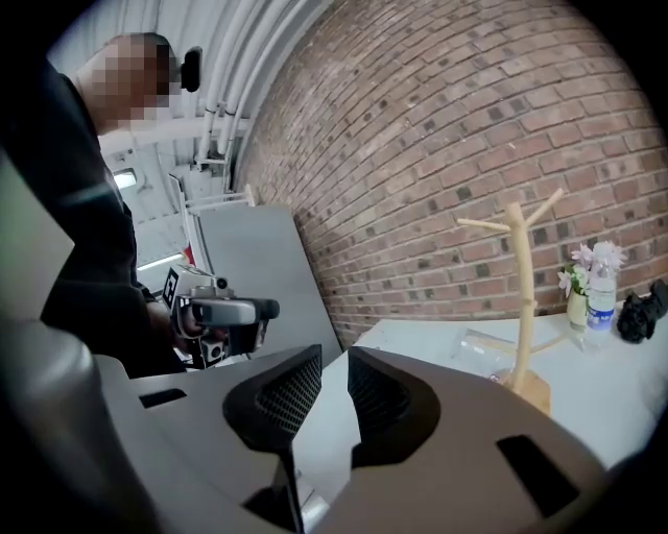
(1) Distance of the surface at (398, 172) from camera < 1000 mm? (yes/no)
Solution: yes
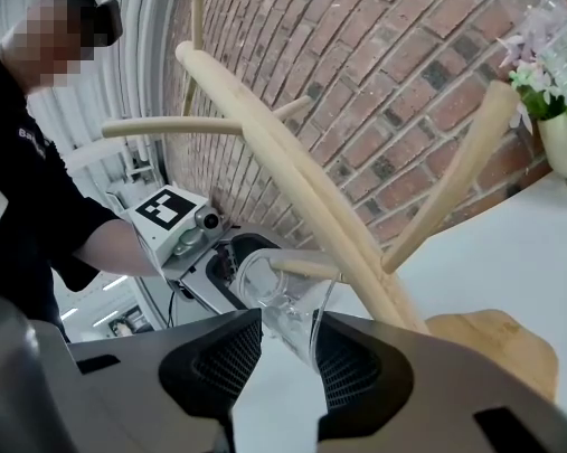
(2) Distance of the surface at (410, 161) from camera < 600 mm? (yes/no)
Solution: yes
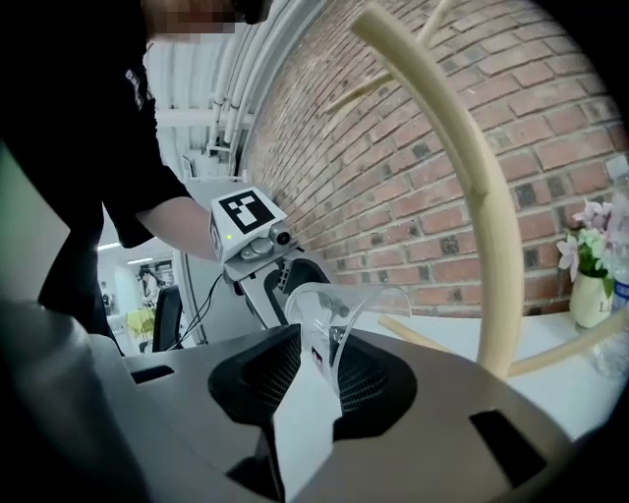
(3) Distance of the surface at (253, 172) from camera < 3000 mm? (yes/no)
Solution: yes
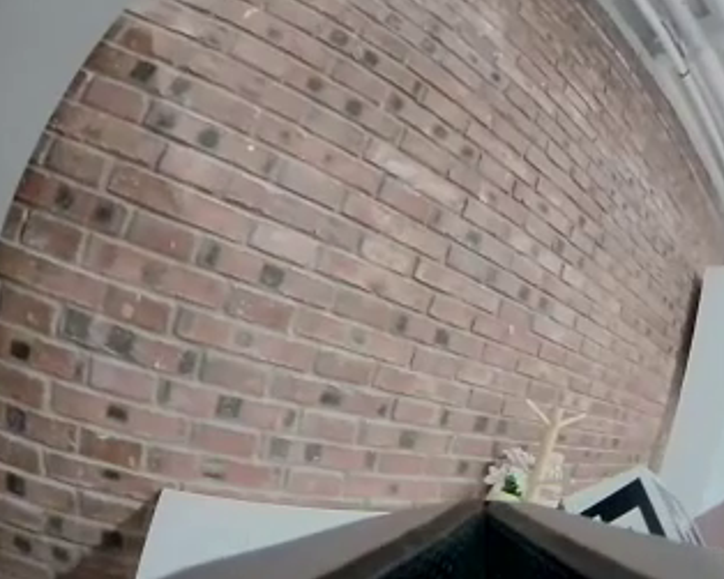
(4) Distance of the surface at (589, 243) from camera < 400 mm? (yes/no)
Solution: no
